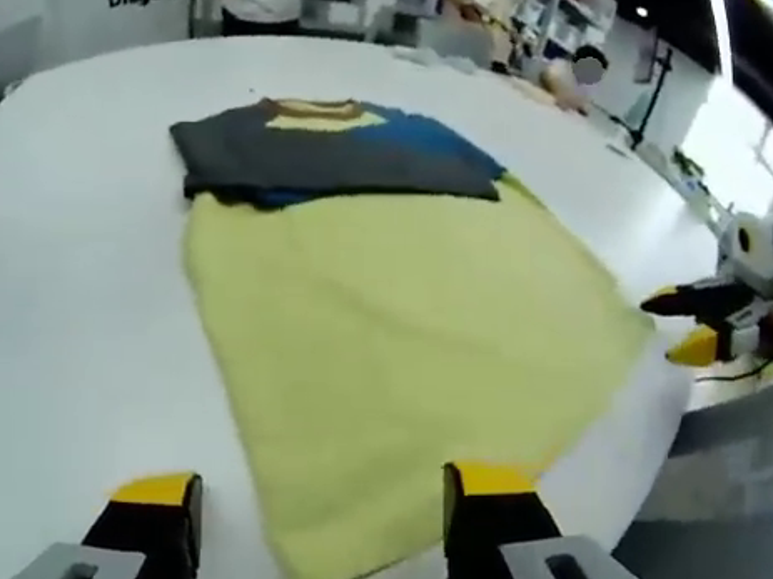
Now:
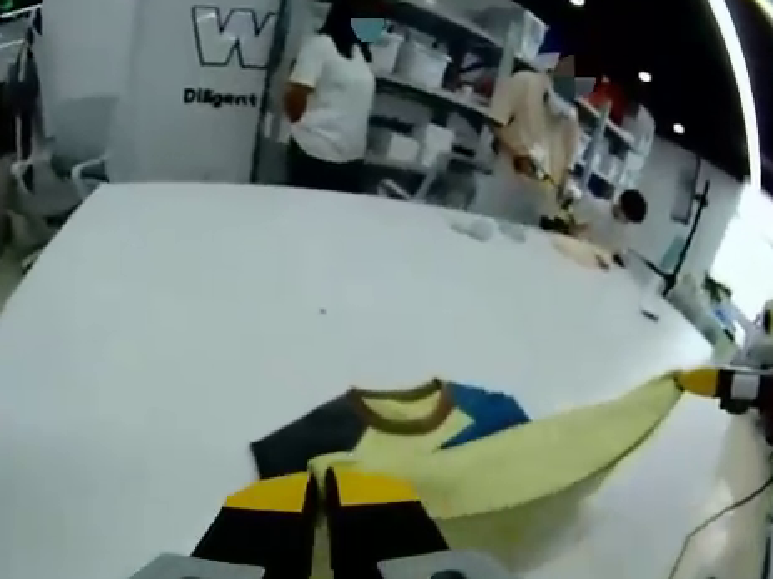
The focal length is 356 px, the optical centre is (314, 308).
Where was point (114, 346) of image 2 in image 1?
[38, 155]
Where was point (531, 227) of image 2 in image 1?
[482, 69]
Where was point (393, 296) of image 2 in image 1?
[329, 86]
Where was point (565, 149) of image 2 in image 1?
[512, 0]
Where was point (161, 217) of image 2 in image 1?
[89, 75]
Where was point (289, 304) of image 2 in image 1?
[217, 94]
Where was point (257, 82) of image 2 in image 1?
out of view
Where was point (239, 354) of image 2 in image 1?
[163, 127]
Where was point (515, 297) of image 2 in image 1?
[464, 100]
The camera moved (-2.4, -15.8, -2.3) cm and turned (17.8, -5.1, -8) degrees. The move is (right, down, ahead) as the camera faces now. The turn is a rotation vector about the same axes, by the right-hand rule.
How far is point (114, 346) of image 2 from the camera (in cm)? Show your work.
Same point in image 1: (38, 155)
Lens distortion: too large to triangulate
Depth by eye: about 37.5 cm
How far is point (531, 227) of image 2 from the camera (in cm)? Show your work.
Same point in image 1: (482, 69)
Lens distortion: too large to triangulate
Depth by eye: about 132.5 cm
